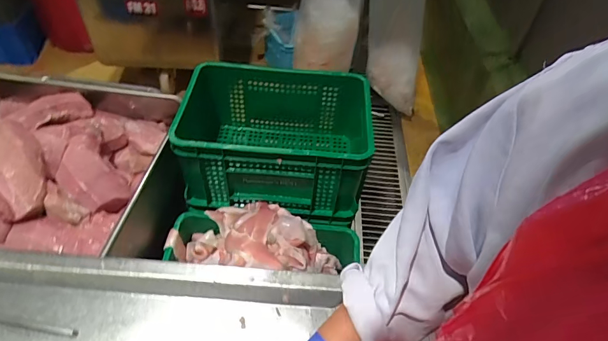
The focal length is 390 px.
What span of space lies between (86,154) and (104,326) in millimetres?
532

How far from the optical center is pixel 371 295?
445 mm

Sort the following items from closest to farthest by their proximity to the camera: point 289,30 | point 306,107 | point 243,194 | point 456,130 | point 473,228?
1. point 473,228
2. point 456,130
3. point 243,194
4. point 306,107
5. point 289,30

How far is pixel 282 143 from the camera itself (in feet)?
4.44

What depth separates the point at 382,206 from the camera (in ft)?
6.13

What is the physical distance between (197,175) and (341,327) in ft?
2.40

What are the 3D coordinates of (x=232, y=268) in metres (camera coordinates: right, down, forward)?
(-0.112, 0.155, 0.619)

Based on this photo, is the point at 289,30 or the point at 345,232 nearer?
the point at 345,232

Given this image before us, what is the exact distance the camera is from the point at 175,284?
24.02 inches

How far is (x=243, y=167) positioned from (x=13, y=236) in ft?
1.74

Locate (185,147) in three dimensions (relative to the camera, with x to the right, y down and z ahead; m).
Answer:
(-0.281, -0.055, 0.936)

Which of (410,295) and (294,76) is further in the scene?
(294,76)

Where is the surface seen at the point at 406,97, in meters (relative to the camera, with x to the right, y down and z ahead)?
(0.603, -0.430, 2.317)

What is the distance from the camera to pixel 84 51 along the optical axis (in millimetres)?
2168

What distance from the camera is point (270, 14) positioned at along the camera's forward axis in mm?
2220

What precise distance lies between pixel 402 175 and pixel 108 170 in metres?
1.46

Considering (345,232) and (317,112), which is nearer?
(345,232)

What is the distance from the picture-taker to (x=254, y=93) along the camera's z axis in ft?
3.97

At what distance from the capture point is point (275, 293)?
1.997 feet

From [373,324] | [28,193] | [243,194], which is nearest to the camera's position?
[373,324]

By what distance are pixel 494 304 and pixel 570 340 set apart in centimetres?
4.5

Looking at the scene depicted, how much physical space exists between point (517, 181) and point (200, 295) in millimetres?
484

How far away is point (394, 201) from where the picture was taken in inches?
78.96
